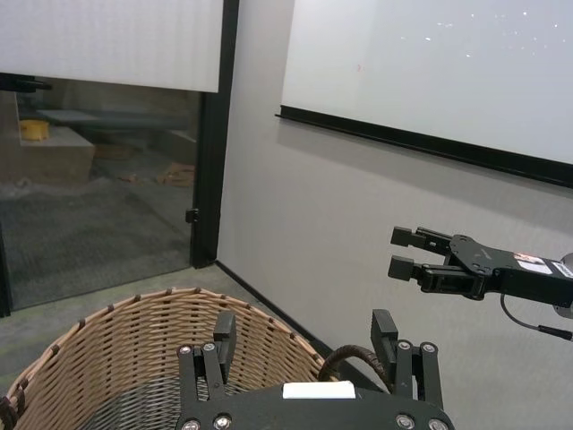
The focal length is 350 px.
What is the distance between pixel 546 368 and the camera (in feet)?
3.268

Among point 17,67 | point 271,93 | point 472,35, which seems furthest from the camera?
point 271,93

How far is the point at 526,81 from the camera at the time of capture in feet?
3.041

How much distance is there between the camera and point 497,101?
3.220 ft

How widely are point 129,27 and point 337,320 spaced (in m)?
1.532

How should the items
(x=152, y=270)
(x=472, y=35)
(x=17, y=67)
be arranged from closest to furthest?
(x=472, y=35) < (x=17, y=67) < (x=152, y=270)

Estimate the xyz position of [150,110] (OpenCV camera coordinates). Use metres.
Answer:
(-0.631, -0.517, 1.677)

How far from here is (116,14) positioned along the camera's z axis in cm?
140.9

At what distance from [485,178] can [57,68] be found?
158.1 cm

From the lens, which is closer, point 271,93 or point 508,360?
point 508,360

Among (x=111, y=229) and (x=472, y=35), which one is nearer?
(x=472, y=35)

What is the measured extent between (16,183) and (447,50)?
167.1 centimetres

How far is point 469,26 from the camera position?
100.2 cm

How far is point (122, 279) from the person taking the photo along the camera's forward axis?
189.1 cm

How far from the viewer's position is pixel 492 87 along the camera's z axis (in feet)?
3.236

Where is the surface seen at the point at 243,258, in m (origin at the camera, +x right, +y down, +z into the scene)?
(-0.219, 0.226, 2.003)

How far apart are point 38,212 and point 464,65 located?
1.726 m

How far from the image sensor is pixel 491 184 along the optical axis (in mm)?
1029

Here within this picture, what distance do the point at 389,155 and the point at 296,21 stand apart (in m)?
0.709

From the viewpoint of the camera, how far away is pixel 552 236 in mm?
940

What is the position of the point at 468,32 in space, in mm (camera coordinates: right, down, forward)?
(538, -537, 1006)

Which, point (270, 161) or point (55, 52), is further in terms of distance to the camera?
point (270, 161)

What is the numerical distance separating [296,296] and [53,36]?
147.5 cm
